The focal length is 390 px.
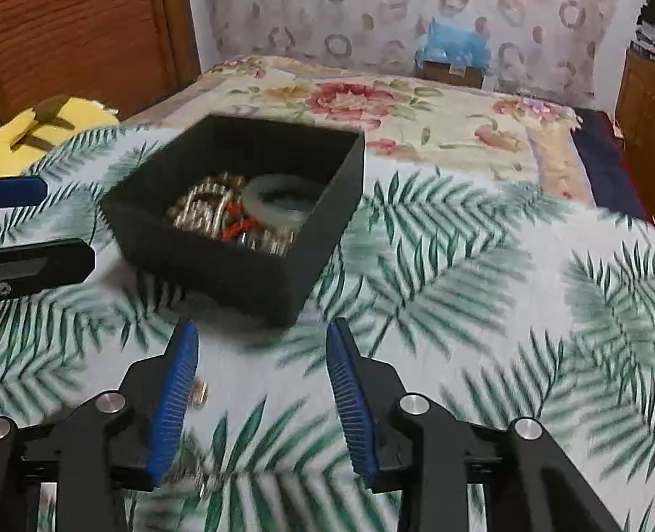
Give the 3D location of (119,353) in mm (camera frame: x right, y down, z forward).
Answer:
(-115, 52, 194)

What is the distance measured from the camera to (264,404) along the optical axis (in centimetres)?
17.8

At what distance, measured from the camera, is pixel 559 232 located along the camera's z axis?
0.854 ft

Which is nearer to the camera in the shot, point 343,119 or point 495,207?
point 495,207

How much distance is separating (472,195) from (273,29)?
6.814ft

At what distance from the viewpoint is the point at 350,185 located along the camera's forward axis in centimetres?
24.3

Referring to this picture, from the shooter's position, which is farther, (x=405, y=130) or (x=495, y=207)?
(x=405, y=130)

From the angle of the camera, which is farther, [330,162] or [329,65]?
[329,65]

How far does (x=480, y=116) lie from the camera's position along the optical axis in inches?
41.97

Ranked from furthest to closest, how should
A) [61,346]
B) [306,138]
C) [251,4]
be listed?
1. [251,4]
2. [306,138]
3. [61,346]

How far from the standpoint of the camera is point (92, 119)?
24.62 inches

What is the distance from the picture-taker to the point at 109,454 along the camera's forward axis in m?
0.058

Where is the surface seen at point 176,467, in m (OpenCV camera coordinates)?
(-0.064, 0.094, 0.152)

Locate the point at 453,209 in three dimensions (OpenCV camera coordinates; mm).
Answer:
(95, -40, 279)

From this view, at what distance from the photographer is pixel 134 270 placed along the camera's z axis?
23.9 cm

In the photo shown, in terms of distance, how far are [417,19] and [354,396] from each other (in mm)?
2087

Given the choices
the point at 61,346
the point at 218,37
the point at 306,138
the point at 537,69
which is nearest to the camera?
the point at 61,346

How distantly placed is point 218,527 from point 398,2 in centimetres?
211.8

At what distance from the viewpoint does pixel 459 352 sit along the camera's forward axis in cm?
19.8

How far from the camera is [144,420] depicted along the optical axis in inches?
2.72

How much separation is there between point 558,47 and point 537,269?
1.955 m

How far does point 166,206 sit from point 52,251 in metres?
0.153

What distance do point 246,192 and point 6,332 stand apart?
0.648 ft
